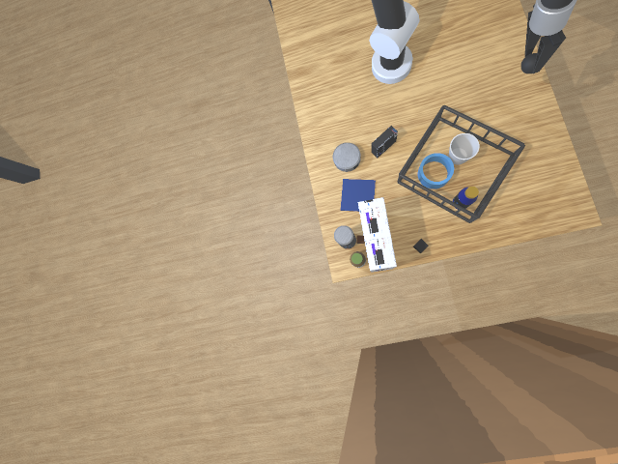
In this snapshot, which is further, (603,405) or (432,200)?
(432,200)

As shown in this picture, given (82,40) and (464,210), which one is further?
(82,40)

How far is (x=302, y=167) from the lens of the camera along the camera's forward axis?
1.75 metres

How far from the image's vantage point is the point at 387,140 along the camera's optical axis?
3.222ft

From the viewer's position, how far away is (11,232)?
2044 mm

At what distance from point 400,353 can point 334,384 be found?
415 mm

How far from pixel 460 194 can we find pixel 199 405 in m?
1.55

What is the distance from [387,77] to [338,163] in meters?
0.31

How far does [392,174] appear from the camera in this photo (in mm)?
1040

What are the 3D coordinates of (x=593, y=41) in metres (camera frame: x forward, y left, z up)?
(1.560, -1.303, 0.874)

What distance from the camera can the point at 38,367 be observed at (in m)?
1.89

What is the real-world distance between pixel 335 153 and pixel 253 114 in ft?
3.16

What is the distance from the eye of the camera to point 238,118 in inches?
73.04

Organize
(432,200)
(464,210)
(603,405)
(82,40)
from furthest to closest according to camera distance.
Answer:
(82,40), (432,200), (464,210), (603,405)

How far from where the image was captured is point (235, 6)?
6.413 feet

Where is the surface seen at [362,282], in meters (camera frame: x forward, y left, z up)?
(1.613, -0.254, -0.240)

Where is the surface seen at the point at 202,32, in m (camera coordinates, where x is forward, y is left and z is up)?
(1.974, 0.618, 1.156)

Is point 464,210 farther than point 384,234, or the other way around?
point 464,210

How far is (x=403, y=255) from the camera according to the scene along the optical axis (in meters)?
1.00

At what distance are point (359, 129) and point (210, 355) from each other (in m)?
1.31

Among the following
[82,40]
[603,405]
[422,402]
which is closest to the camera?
[603,405]

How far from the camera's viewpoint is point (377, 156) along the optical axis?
1037 mm

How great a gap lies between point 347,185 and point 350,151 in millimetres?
103
